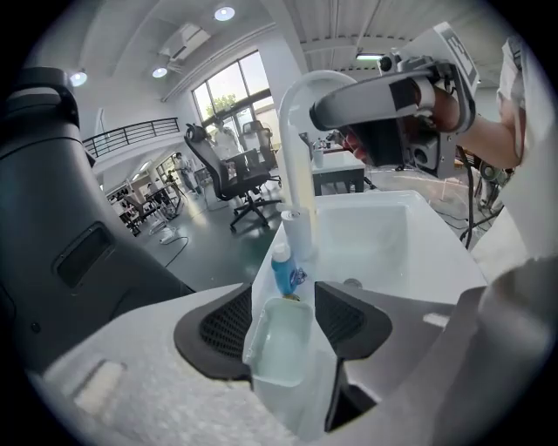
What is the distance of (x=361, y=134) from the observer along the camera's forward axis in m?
0.101

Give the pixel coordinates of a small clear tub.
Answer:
[282, 344]

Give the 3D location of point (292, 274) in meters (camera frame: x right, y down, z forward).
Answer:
(0.020, 0.091, 0.206)

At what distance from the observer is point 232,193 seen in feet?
3.963

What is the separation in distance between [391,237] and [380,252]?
2.58 inches

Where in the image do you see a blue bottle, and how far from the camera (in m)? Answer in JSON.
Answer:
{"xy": [283, 270], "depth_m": 0.187}

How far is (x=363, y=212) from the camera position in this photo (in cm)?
39.2

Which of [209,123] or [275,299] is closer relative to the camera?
[275,299]

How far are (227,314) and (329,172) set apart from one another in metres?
0.983

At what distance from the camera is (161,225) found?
2.483 meters

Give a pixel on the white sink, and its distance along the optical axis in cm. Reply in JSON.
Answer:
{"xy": [370, 240], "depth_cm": 41.1}

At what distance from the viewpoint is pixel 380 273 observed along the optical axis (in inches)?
13.17

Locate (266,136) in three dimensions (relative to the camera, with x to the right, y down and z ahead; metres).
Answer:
(-0.235, -1.385, 1.954)

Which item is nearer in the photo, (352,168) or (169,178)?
(352,168)

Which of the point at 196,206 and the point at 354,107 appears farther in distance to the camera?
the point at 196,206

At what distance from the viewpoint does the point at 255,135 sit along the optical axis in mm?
1871

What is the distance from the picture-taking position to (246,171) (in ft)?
3.991

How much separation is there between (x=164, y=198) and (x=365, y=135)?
4491 mm

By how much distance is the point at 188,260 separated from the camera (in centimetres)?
119.5

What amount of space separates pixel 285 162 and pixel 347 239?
36.4cm
